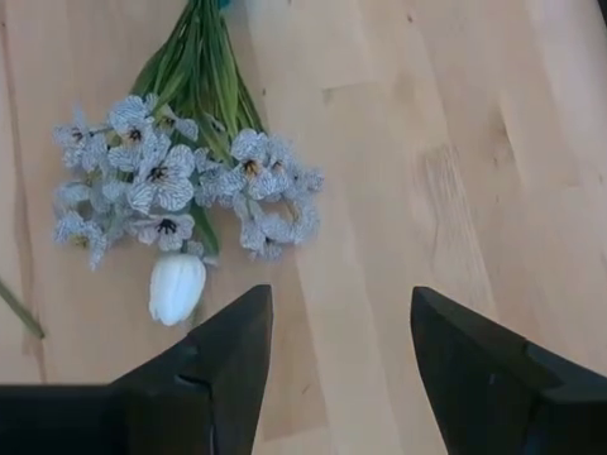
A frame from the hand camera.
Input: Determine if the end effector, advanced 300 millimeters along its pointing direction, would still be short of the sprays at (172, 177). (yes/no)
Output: no
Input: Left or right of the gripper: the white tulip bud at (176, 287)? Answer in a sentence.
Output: The white tulip bud at (176, 287) lies to the gripper's left.
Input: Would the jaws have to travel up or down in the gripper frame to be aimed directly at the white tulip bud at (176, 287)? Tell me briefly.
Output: You'd move down.
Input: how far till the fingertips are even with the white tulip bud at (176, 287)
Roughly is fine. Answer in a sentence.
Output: Ignoring sideways offset, the white tulip bud at (176, 287) is ahead of the fingertips along the tool axis by 0.13 meters.
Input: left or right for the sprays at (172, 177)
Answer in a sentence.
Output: To center on the sprays at (172, 177), the arm must translate left.
